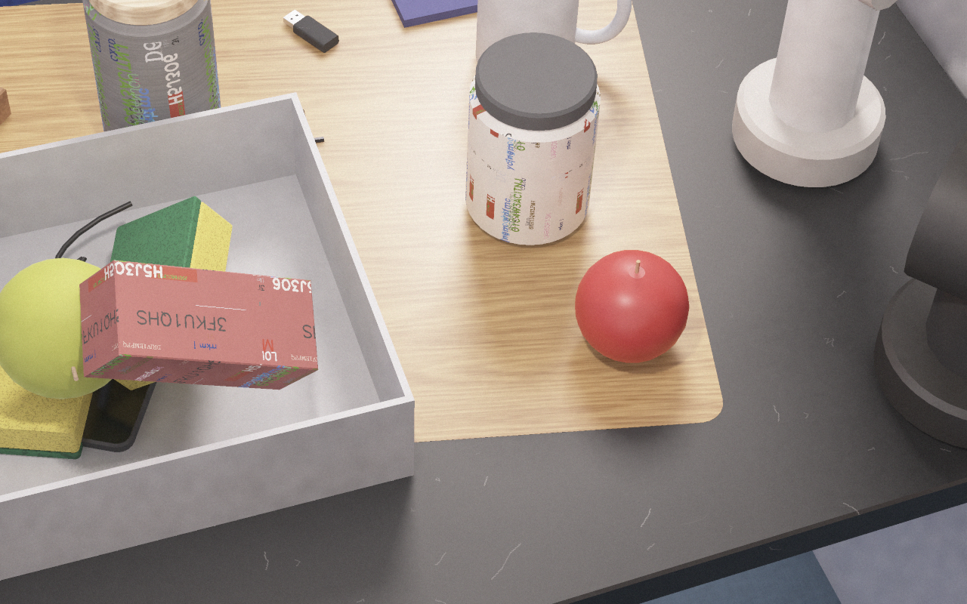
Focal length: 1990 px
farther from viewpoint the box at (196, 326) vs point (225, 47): point (225, 47)
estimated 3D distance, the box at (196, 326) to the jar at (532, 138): 26 centimetres
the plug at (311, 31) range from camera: 142 centimetres
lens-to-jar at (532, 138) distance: 123 centimetres
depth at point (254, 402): 122 centimetres
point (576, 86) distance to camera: 123 centimetres
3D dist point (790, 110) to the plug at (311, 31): 35 centimetres
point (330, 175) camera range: 135 centimetres
